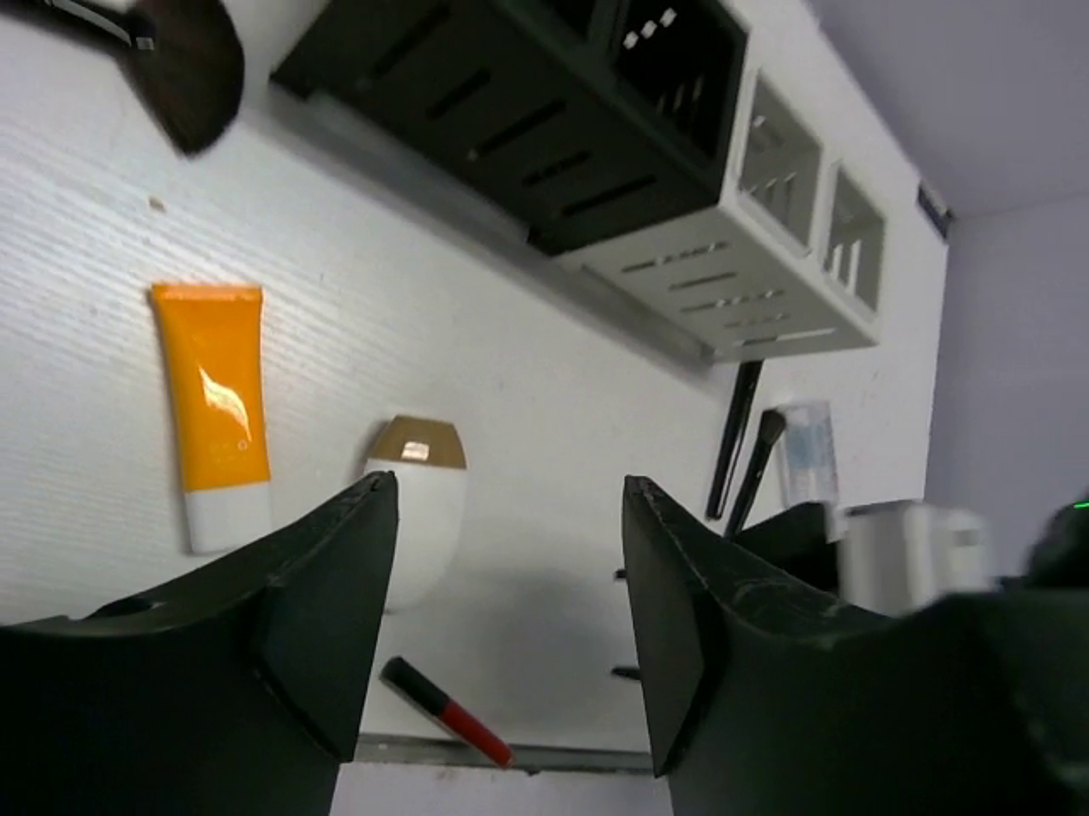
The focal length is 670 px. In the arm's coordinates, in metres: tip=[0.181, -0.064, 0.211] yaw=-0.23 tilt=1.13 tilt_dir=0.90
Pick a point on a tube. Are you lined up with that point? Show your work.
Tube: at (213, 408)
Going straight down, the gripper lands at: (235, 475)
Gap right in the picture ≈ -0.009 m
Gap up in the picture ≈ 0.029 m
Picture right, in the arm's axes = (cos(yaw), sin(yaw)) = (cos(-0.23), sin(-0.23)) = (0.974, -0.228)
Picture up, in the arm's axes = (-sin(yaw), cos(yaw)) = (0.228, 0.974)
Move = gap right · picture right + gap up · picture up = -0.009 · (0.974, -0.228) + 0.029 · (0.228, 0.974) = (-0.002, 0.030) m
Goal = tip + move = (0.181, -0.064) + (-0.002, 0.030) = (0.179, -0.034) m
Distance to move = √((-0.002)² + 0.030²) = 0.030 m
Lined up (within 0.02 m)? 0.030 ≥ 0.02, so no
